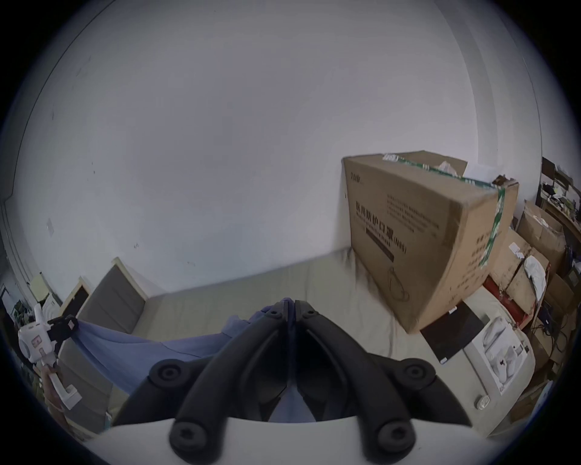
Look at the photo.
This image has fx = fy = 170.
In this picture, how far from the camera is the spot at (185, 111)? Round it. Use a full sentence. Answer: Measured from the camera, the spot at (185, 111) is 52 centimetres away.
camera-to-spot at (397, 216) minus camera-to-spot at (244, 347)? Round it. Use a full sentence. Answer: Measured from the camera, the spot at (397, 216) sits behind the spot at (244, 347) by 39 centimetres.
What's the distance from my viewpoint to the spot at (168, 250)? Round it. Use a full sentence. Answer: In this image, the depth of the spot at (168, 250) is roughly 82 centimetres.
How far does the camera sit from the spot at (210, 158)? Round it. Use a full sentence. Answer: The image puts the spot at (210, 158) at a depth of 65 centimetres.
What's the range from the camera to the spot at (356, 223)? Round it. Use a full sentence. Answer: In this image, the depth of the spot at (356, 223) is roughly 80 centimetres.
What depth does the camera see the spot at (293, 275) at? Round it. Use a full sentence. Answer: The depth of the spot at (293, 275) is 86 centimetres.
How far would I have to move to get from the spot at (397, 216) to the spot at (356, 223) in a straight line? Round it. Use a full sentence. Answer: A string stretched from the spot at (397, 216) to the spot at (356, 223) would measure 35 centimetres.
